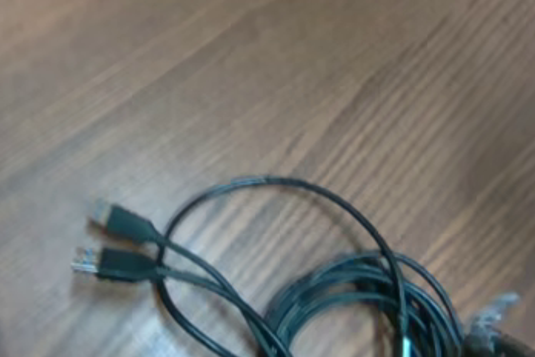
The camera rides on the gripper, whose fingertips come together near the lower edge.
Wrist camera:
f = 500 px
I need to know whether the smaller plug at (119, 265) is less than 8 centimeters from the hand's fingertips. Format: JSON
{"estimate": false}
